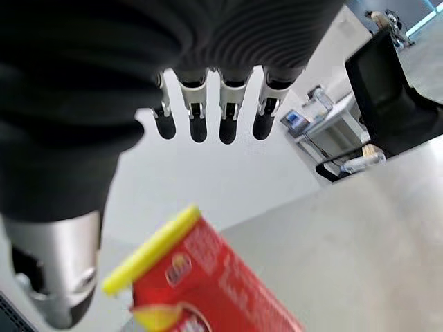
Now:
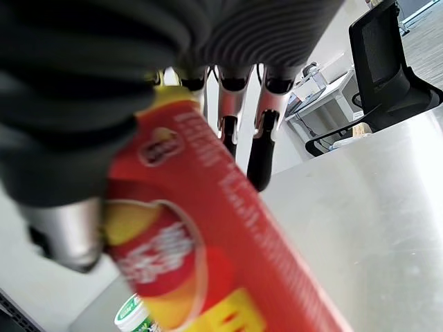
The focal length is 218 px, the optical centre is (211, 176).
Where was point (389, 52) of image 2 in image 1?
[389, 77]
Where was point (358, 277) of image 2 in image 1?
[353, 319]
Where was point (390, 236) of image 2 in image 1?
[381, 279]
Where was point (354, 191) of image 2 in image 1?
[353, 230]
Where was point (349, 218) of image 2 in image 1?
[348, 258]
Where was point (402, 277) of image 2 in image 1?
[389, 320]
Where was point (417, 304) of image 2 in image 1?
out of view
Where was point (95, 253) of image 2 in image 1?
on the gripper
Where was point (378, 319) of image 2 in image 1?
out of view
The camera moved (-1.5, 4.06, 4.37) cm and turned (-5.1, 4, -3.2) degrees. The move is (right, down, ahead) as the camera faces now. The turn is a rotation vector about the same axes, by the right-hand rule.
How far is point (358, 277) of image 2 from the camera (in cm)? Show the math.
Match in image 1: (353, 319)
Lens distortion: small
Without the rotation = (353, 319) rotated by (5.1, -4, 3.2) degrees = (319, 294)
Parallax in x = 319 - 358 = -39 px
Pixels from centre = 319 - 211 = 108 px
Depth = (focal length × move right - pixels from centre × move ahead) / parallax = (218 × (-1.5) - 108 × 4.37) / (-39) = (-327 - 471.96) / (-39) = -798.96 / (-39) = 20.5 cm
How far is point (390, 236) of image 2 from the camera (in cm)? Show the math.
Match in image 1: (381, 279)
Lens distortion: small
Without the rotation = (381, 279) rotated by (5.1, -4, 3.2) degrees = (347, 260)
Parallax in x = 347 - 390 = -43 px
Pixels from centre = 347 - 211 = 136 px
Depth = (focal length × move right - pixels from centre × move ahead) / parallax = (218 × (-1.5) - 136 × 4.37) / (-43) = (-327 - 594.32) / (-43) = -921.32 / (-43) = 21.4 cm
